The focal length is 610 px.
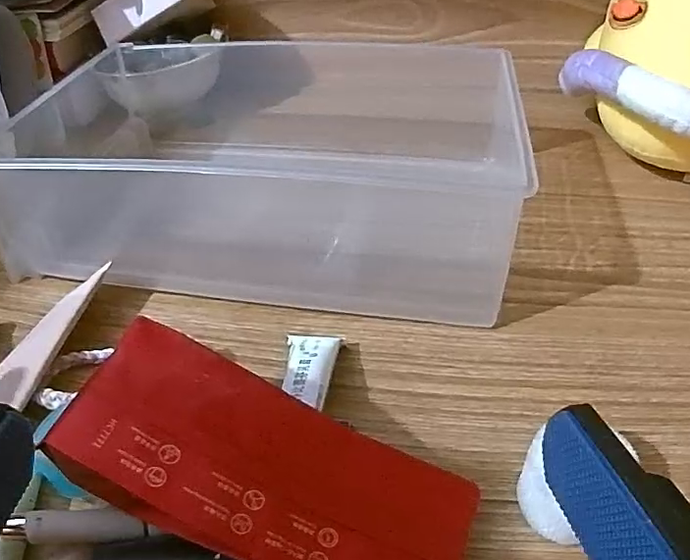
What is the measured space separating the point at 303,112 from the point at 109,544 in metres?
0.285

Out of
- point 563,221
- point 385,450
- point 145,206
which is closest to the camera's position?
point 385,450

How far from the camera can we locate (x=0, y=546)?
16.6 centimetres

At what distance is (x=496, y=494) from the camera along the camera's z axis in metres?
0.196

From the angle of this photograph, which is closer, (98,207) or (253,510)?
(253,510)

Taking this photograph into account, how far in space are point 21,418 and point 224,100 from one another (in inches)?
12.28

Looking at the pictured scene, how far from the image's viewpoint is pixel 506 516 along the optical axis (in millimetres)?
189

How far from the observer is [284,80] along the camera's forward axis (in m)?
0.358

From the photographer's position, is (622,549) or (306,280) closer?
(622,549)

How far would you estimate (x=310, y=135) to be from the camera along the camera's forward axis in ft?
1.248

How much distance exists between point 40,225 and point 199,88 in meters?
0.155

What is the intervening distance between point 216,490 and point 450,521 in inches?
2.82

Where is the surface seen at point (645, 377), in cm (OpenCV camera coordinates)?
(12.7, 4.2, 23.2)

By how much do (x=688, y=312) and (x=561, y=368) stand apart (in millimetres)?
80

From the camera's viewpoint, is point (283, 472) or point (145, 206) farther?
point (145, 206)

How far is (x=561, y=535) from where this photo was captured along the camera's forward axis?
17.5 cm

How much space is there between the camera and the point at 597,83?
313 millimetres

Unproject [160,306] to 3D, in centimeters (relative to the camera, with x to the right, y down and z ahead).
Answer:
(-8.7, 1.3, 27.8)

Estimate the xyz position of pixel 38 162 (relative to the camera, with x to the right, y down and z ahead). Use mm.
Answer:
(-135, -51, 240)

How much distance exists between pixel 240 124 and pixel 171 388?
25.1 cm

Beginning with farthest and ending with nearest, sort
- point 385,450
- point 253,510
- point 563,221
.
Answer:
point 563,221, point 385,450, point 253,510

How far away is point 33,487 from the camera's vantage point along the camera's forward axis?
0.190 meters

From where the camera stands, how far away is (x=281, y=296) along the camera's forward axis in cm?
26.9
